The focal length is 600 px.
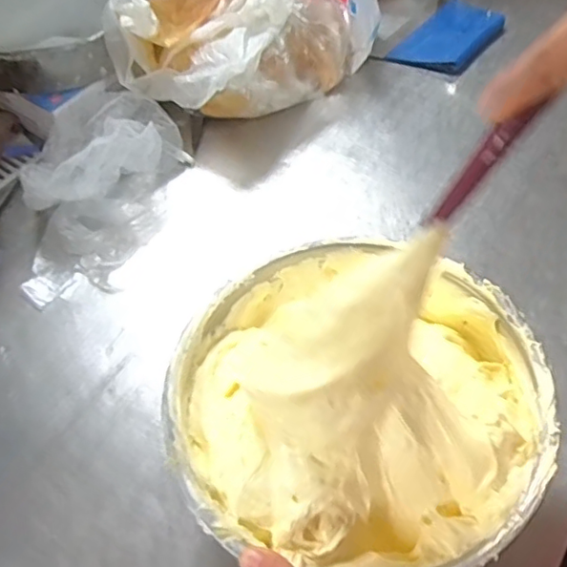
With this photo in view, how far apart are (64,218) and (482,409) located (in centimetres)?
46.9

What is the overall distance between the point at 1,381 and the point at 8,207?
217mm

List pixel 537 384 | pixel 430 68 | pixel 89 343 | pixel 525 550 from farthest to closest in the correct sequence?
pixel 430 68 → pixel 89 343 → pixel 525 550 → pixel 537 384

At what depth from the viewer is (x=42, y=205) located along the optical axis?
2.086 feet

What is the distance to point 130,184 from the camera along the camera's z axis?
2.217ft

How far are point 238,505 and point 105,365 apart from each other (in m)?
0.23

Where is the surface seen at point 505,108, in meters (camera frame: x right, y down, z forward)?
(0.097, -0.076, 0.259)

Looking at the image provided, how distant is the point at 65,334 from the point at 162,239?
142 mm

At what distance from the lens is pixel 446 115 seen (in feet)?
2.41

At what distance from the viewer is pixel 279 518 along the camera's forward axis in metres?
0.37

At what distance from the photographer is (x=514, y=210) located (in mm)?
635

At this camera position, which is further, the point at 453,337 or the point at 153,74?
the point at 153,74

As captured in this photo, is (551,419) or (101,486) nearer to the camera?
(551,419)

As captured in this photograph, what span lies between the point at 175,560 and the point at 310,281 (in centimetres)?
24.3

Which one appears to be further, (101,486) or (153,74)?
(153,74)

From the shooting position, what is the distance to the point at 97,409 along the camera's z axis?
53.2 cm

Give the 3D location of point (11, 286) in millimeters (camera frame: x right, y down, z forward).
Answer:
(-278, 3, 610)

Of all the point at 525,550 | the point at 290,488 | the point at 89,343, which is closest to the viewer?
the point at 290,488

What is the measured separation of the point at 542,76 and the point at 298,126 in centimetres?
52.2

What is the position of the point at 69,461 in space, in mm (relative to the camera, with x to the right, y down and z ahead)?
(-181, 151, 504)

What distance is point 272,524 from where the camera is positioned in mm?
376

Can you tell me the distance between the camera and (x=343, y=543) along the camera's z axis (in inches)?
14.33

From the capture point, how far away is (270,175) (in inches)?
27.49
